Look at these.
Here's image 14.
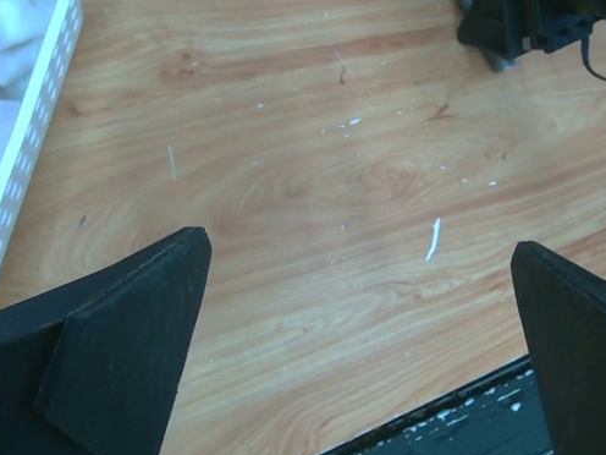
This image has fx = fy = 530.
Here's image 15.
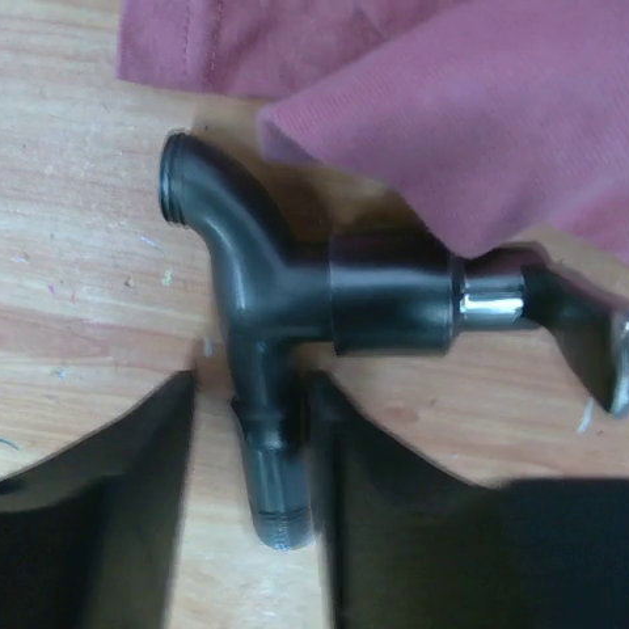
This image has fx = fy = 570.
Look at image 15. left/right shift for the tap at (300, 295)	11 mm right
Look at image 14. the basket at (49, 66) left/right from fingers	151 mm left
